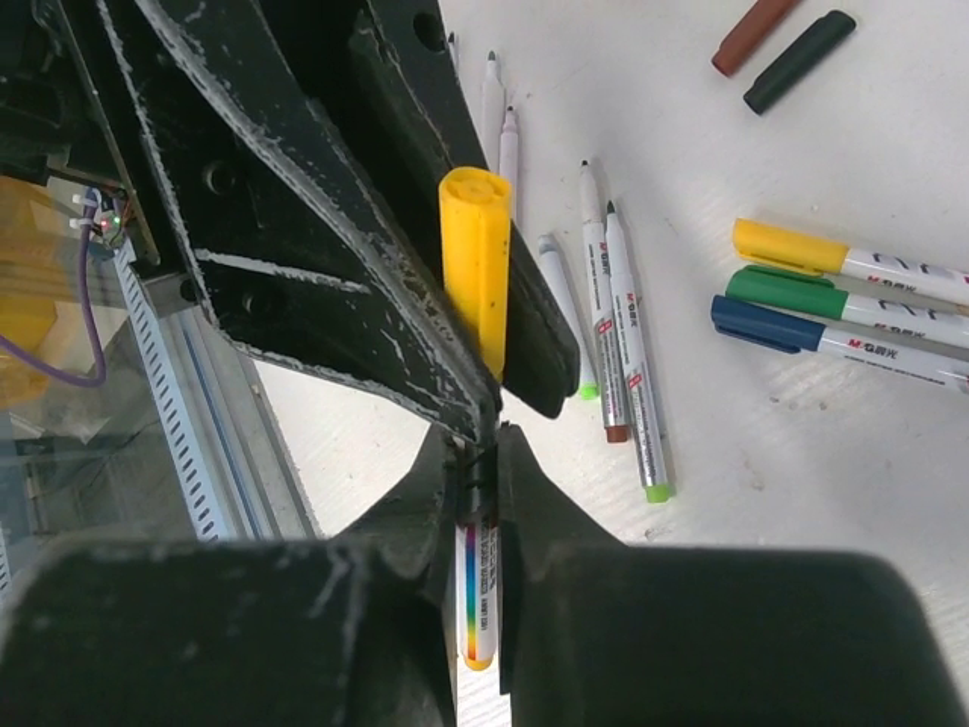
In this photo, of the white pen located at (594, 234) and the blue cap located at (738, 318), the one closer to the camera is the blue cap.
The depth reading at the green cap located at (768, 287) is twenty-three centimetres.
